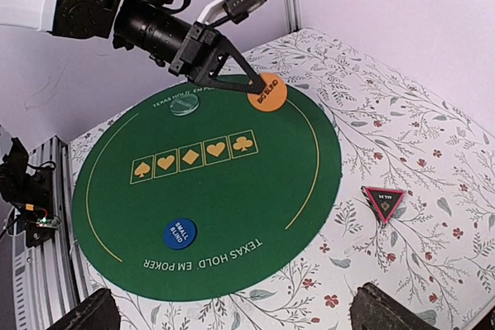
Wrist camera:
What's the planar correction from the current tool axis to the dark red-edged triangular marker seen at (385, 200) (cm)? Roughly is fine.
right: 21 centimeters, down: 10 centimeters
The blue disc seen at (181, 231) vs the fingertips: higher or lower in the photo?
higher
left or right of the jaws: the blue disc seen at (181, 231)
left
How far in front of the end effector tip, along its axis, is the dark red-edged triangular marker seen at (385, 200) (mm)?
221 millimeters
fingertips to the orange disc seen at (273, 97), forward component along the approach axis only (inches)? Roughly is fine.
11 inches
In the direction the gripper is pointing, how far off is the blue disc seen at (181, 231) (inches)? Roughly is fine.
10 inches
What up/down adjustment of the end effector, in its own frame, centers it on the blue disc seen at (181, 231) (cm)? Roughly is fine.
down: 16 centimeters
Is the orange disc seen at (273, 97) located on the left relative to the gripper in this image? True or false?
false
